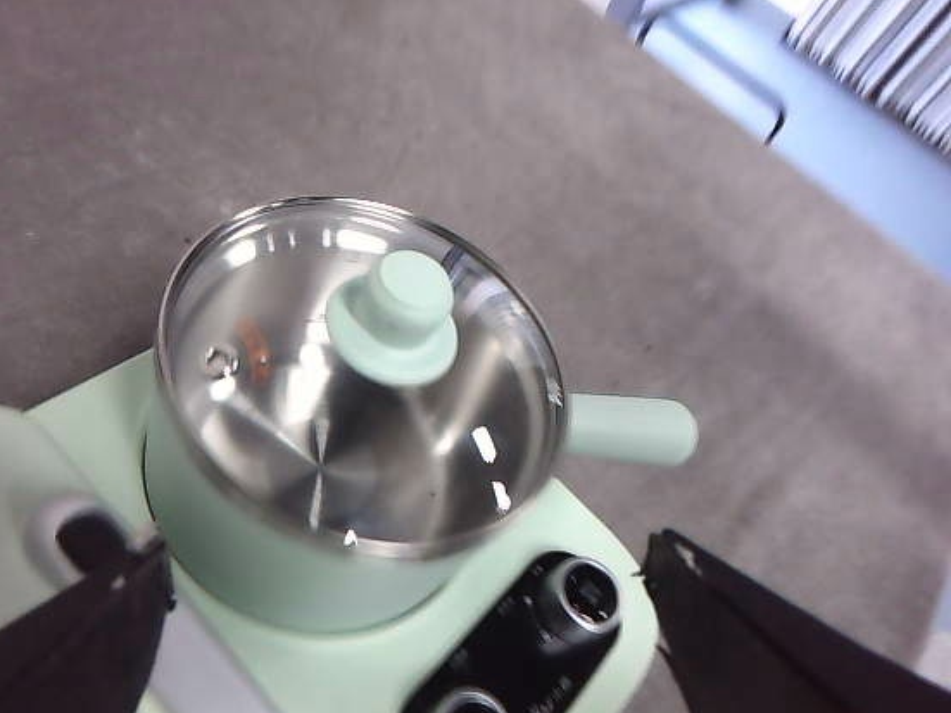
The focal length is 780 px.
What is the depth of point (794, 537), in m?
0.51
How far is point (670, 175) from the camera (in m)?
0.71
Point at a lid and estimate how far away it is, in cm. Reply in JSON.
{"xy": [401, 454], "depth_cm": 27.6}
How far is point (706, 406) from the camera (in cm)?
55.2
